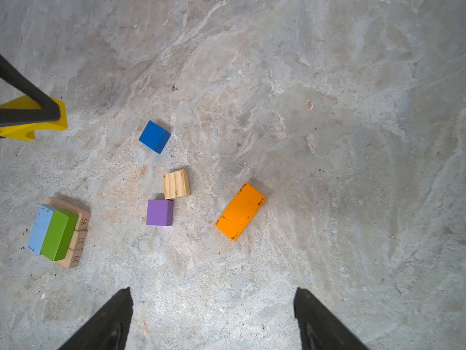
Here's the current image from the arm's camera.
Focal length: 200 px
> Distance from camera: which is greater, the purple cube near [159, 212] or the table near [335, 152]?
the purple cube
> Does the width of the tan block near [176, 184] exceed 8 centimeters?
no
> The orange bar near [240, 211]: how long?
5.8 centimeters
> Not the pixel distance, the real one: how far is the light-blue bar near [40, 228] from the blue cube near [154, 136]?
20.2 centimeters
> From where the camera stands, is the light-blue bar near [40, 228] or the orange bar near [240, 211] closer?
the orange bar
